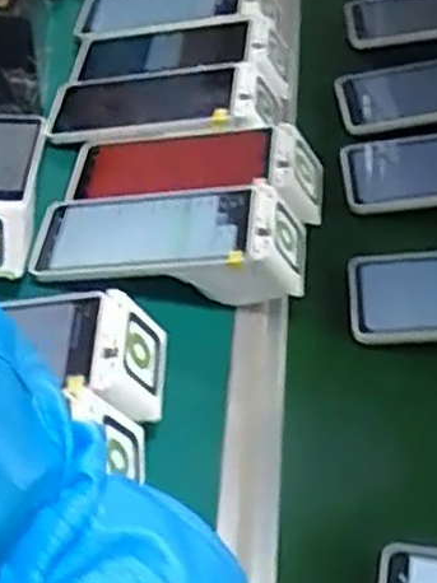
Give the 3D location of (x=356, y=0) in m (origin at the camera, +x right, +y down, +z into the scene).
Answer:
(0.142, -0.301, 0.892)

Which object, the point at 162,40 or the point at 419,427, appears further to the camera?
the point at 162,40

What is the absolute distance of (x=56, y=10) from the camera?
85.9 centimetres

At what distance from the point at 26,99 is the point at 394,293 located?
35.5 centimetres

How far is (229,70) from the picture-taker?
0.74 metres

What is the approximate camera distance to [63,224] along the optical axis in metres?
0.68

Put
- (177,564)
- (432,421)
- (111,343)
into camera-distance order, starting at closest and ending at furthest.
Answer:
1. (177,564)
2. (111,343)
3. (432,421)

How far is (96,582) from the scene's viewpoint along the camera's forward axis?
0.28 metres

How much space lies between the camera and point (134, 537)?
28.3 cm

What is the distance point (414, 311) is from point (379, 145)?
191mm

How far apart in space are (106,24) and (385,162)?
30.8 centimetres

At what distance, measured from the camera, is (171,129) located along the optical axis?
72.2 centimetres

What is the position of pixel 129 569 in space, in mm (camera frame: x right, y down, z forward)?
(-29, 90, 280)

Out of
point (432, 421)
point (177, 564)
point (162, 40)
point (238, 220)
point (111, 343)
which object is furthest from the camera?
point (162, 40)

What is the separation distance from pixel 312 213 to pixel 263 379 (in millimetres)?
142

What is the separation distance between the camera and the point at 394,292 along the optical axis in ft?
2.16

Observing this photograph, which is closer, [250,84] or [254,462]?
[254,462]

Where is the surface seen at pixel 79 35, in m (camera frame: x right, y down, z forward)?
(-0.136, -0.252, 0.839)

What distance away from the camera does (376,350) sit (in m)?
0.64

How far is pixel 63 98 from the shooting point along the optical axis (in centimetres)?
77.7

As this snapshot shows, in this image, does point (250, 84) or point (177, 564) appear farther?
point (250, 84)

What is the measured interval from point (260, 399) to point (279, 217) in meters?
0.14

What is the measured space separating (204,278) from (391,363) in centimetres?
15.6
